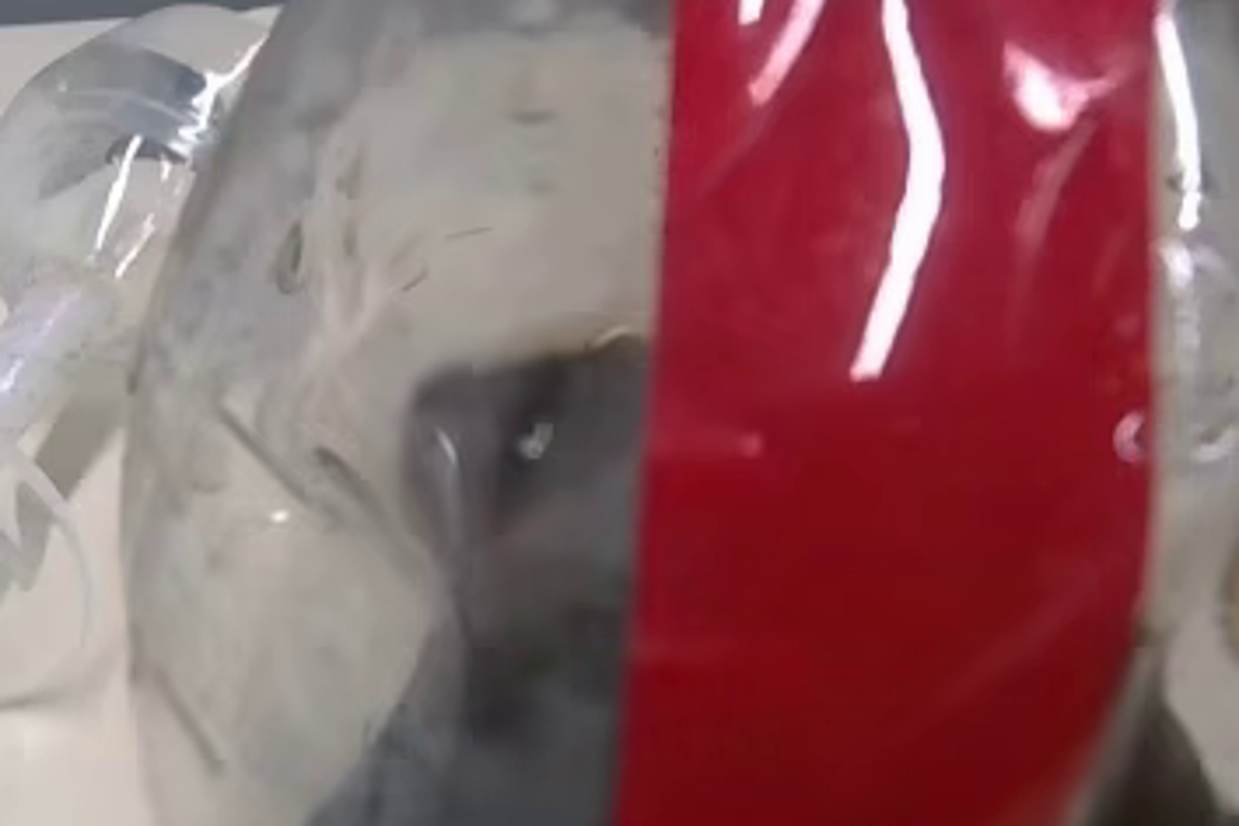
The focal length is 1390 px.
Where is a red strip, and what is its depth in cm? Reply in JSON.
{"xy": [901, 481], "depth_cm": 5.2}
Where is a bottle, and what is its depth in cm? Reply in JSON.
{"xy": [831, 575], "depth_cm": 5.3}
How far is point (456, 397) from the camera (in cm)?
9.2
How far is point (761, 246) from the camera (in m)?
0.054
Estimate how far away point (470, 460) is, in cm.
8.6
